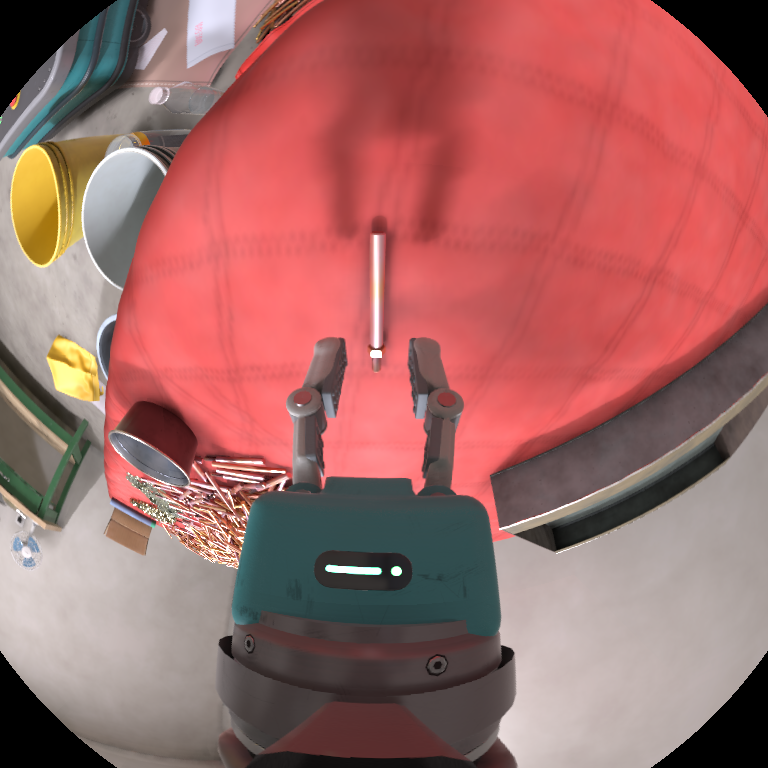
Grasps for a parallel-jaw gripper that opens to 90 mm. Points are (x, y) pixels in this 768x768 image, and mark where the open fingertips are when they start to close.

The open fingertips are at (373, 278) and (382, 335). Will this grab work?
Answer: No

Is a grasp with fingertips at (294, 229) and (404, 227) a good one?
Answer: No

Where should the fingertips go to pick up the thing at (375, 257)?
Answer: [[344, 305], [411, 312]]

